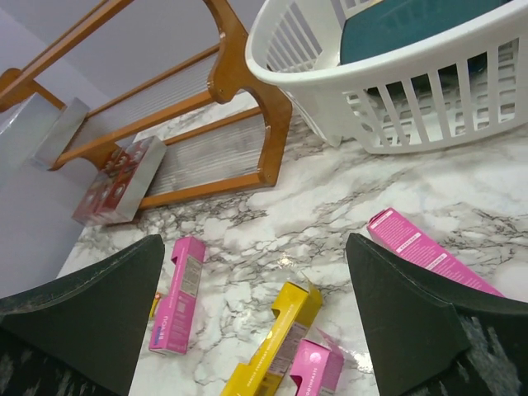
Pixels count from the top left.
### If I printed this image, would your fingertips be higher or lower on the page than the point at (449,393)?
Higher.

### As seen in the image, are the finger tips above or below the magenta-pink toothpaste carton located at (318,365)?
Above.

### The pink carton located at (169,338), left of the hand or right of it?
left

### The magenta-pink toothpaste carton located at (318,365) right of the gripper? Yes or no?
Yes.

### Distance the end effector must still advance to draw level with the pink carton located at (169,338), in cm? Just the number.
4.6

